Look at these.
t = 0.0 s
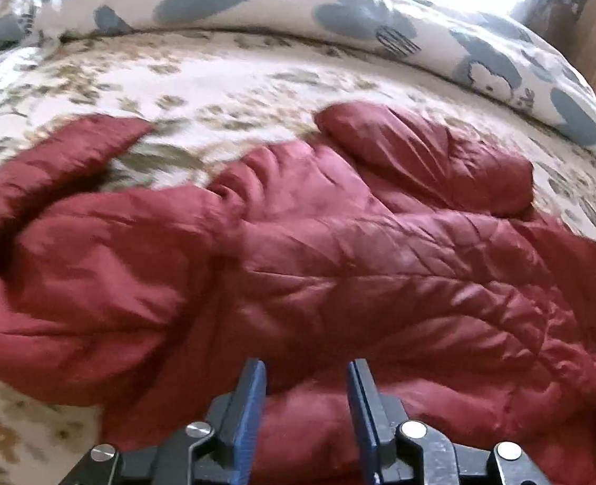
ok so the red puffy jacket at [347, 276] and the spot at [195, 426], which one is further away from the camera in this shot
The red puffy jacket at [347, 276] is farther.
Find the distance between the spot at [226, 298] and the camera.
Around 5.5 inches.
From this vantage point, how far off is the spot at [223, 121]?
Approximately 13.6 inches.
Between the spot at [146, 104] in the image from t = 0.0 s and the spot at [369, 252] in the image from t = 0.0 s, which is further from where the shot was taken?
The spot at [146, 104] in the image from t = 0.0 s is deeper.
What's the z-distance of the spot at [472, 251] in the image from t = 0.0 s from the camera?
Depth: 7.1 inches.
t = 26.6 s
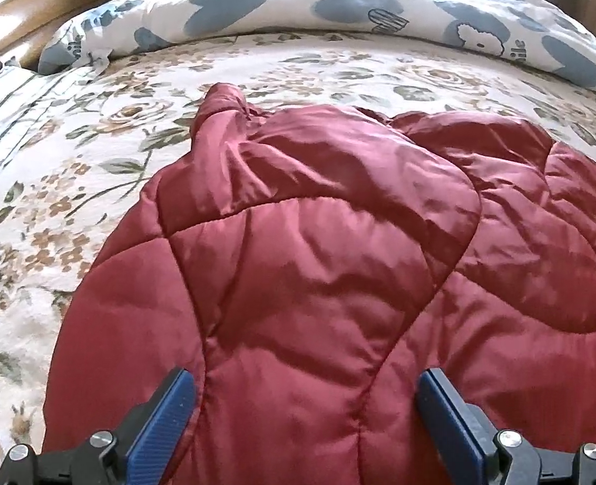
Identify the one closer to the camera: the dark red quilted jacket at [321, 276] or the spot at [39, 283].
The dark red quilted jacket at [321, 276], by the look of it.
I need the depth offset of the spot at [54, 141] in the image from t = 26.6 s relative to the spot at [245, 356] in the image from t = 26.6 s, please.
About 13.9 inches further away.
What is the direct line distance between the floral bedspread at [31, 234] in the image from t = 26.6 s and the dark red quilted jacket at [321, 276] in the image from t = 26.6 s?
15.3 inches or so.
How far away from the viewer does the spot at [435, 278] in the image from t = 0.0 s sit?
It's roughly 6.3 inches from the lens.
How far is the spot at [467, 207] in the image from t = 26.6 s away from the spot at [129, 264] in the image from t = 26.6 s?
Roughly 6.7 inches.
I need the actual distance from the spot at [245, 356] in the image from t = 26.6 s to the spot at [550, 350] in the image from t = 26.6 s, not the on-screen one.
That's roughly 4.9 inches.
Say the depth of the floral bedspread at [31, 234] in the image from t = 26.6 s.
It's roughly 12.1 inches from the lens.
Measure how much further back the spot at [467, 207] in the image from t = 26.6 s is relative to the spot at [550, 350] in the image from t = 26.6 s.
Close to 2.2 inches.
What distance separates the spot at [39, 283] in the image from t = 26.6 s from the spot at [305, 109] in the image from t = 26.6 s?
I'd say 11.9 inches.
